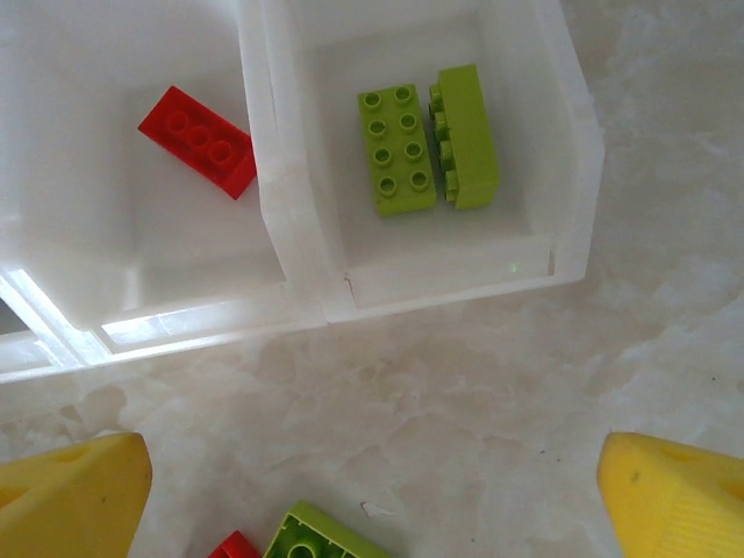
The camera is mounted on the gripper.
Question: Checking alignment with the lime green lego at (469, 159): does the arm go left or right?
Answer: Right

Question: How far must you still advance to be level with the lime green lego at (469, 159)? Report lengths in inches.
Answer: Approximately 6.1 inches

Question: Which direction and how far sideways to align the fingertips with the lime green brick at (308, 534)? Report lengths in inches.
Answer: Left: 1.2 inches

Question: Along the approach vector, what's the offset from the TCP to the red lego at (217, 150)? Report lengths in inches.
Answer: Approximately 7.3 inches

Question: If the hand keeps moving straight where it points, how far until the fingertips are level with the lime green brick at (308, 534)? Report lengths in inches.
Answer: Approximately 2.8 inches

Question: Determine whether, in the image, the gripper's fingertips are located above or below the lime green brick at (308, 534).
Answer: Above

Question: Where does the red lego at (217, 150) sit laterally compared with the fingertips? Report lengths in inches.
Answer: Left: 3.3 inches

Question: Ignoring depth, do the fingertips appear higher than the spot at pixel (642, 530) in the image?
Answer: Yes

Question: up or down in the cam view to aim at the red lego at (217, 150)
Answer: Up

